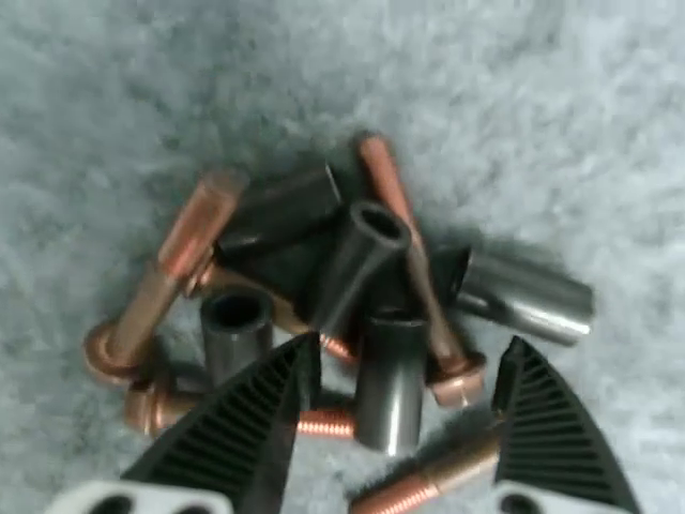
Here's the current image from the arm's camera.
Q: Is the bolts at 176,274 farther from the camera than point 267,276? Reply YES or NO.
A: NO
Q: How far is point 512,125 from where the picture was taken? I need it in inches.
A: It's roughly 5.3in from the lens.
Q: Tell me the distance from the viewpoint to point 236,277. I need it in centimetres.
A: It's roughly 13.4cm from the lens.
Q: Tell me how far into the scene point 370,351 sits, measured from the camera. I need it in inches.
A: 5.1in.
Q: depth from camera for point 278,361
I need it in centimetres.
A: It's about 10.9cm away.
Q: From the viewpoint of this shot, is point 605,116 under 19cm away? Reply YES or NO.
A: YES
